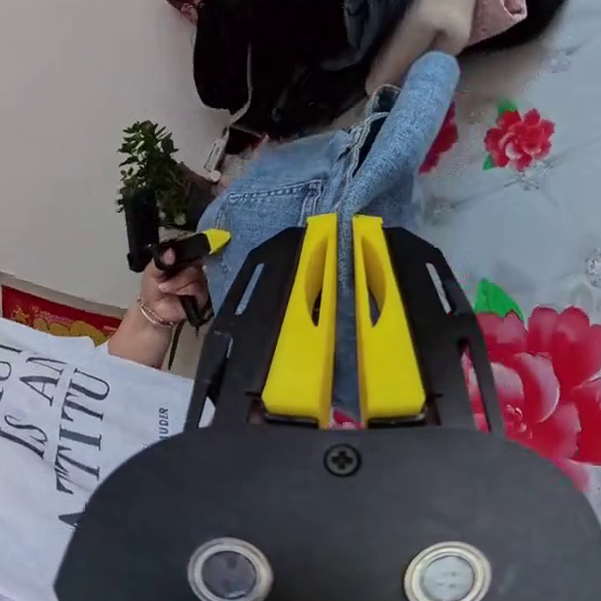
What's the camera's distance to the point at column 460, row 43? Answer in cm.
24.8 centimetres
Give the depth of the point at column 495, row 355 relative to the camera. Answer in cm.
29.1 centimetres
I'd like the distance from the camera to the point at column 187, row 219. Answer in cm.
124.4 centimetres
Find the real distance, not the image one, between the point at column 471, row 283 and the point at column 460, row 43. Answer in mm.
306 millimetres
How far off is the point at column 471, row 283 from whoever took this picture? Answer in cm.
32.9 centimetres
